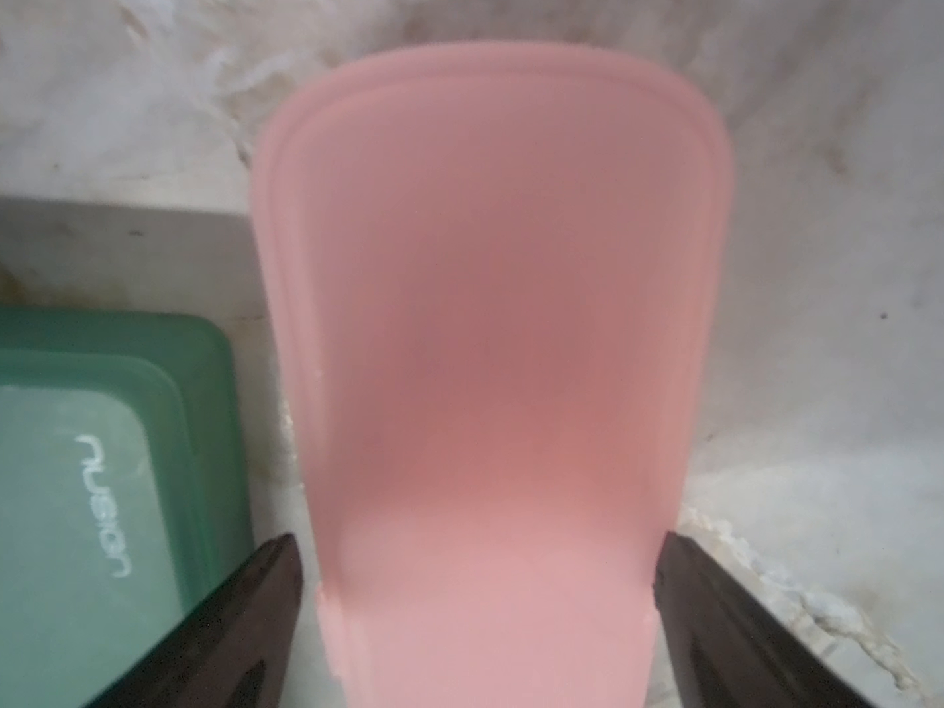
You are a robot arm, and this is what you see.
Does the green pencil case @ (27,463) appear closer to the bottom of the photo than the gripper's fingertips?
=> no
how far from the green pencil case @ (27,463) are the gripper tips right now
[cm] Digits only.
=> 8.1
